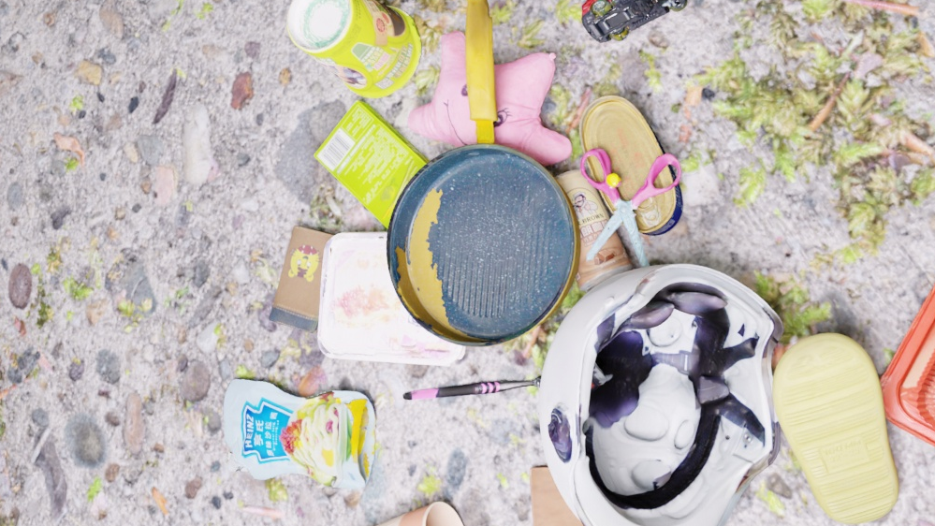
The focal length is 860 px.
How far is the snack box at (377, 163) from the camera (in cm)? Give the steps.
Endpoints: (357, 101), (385, 226)
Real size ≈ 14.6 cm
Size in pixels = √((385 − 357)² + (226 − 101)²) = 128 px
Distance = focal length × real size ÷ size in pixels = 860 × 14.6 ÷ 128 = 98.1 cm
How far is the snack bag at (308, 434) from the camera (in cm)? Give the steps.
Endpoints: (222, 426), (376, 443)
Real size ≈ 17.3 cm
Size in pixels = √((376 − 222)² + (443 − 426)²) = 155 px
Distance = focal length × real size ÷ size in pixels = 860 × 17.3 ÷ 155 = 96.0 cm
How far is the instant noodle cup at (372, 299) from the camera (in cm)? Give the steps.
Endpoints: (319, 346), (466, 347)
Real size ≈ 15.8 cm
Size in pixels = √((466 − 319)² + (347 − 346)²) = 147 px
Distance = focal length × real size ÷ size in pixels = 860 × 15.8 ÷ 147 = 92.4 cm
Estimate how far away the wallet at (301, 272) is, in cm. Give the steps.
Endpoints: (316, 229), (291, 325)
Real size ≈ 11.3 cm
Size in pixels = √((316 − 291)² + (325 − 229)²) = 99 px
Distance = focal length × real size ÷ size in pixels = 860 × 11.3 ÷ 99 = 98.2 cm
